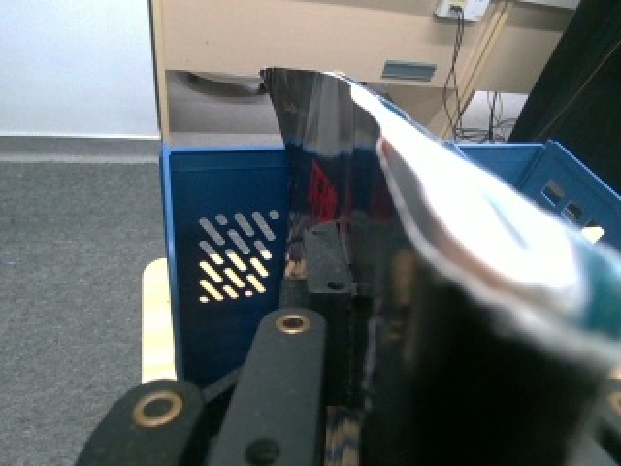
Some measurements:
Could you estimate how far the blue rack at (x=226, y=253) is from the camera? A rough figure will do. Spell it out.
twenty-seven centimetres

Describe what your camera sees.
Black gripper fingers are holding a shiny, dark item that looks like a package, with its near part blurry and close to the camera. Behind it is a blue plastic basket with slotted holes in its side. Grey carpet, a beige panel and some dark cables are visible in the background.

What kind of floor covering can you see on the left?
Grey carpet.

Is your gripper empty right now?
No, it is holding something with a shiny, dark surface.

